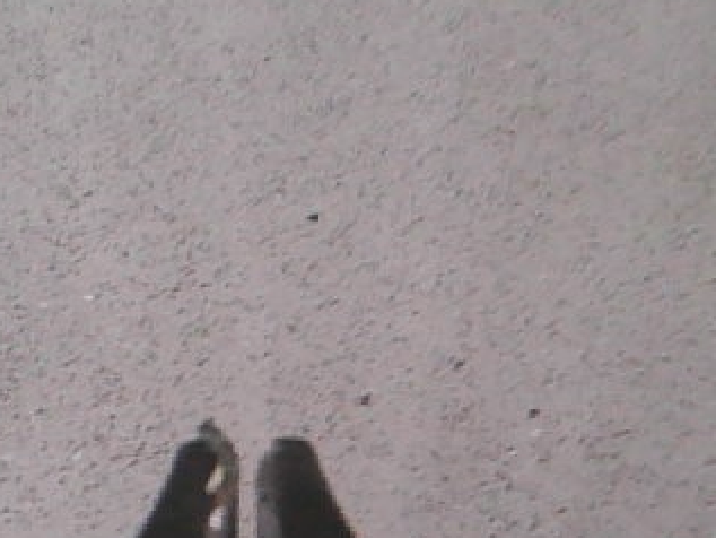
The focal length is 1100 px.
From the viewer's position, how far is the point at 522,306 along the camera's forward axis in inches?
17.39

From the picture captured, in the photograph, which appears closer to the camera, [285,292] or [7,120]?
[285,292]

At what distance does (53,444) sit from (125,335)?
5.3 centimetres

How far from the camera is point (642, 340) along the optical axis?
433mm

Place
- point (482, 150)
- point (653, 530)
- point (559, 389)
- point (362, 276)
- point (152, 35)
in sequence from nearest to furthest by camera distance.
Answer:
point (653, 530) < point (559, 389) < point (362, 276) < point (482, 150) < point (152, 35)

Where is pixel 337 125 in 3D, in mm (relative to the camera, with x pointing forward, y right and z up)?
(506, -9, 66)

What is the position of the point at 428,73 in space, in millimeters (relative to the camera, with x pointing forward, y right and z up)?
(530, 33, 93)

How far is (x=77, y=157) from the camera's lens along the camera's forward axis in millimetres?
492

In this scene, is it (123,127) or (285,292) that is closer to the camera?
(285,292)

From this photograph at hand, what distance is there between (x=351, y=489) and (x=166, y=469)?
0.066 m

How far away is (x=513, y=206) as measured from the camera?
0.476m

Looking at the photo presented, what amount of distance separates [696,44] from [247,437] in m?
0.297

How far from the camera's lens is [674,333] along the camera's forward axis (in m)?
0.436

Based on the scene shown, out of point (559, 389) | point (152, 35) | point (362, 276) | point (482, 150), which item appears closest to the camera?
point (559, 389)

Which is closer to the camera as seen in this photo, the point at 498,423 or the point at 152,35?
the point at 498,423

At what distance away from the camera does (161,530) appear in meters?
0.092

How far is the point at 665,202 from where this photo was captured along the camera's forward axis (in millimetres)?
478

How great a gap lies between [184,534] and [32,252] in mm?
385

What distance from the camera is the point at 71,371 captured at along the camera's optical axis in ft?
1.369

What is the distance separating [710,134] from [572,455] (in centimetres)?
18.0

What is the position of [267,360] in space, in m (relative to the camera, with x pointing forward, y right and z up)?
(0.422, -0.034, -0.035)

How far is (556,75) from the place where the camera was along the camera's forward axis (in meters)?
0.529

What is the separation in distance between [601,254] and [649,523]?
116 millimetres
